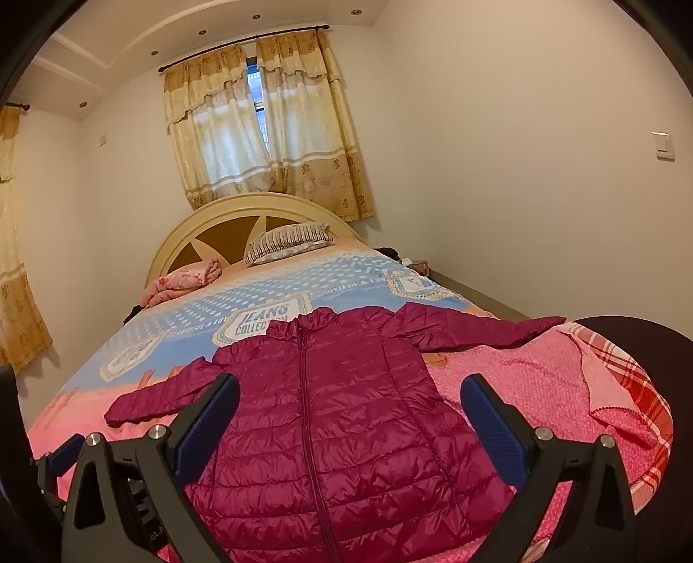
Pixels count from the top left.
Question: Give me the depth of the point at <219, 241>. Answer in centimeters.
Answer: 184.1 centimeters.

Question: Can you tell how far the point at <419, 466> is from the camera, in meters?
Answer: 0.273 meters.

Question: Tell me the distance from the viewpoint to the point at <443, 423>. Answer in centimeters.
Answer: 31.6 centimeters.

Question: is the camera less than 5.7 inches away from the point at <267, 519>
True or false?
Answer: False.

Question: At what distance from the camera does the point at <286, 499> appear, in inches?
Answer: 9.9 inches.

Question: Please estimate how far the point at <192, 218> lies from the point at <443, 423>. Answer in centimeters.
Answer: 209.8 centimeters.

